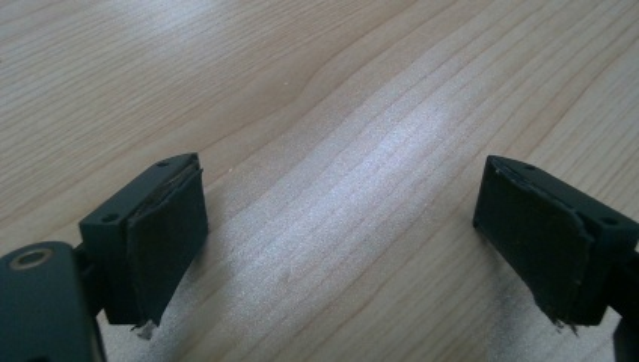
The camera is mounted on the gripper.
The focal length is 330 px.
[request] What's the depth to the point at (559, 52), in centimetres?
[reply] About 13.4 cm.
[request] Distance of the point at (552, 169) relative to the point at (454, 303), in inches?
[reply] It comes to 2.4 in.
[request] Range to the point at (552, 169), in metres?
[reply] Roughly 0.113 m.
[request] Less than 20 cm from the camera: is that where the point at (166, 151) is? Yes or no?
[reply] Yes.
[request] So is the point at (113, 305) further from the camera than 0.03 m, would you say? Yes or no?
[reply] Yes.
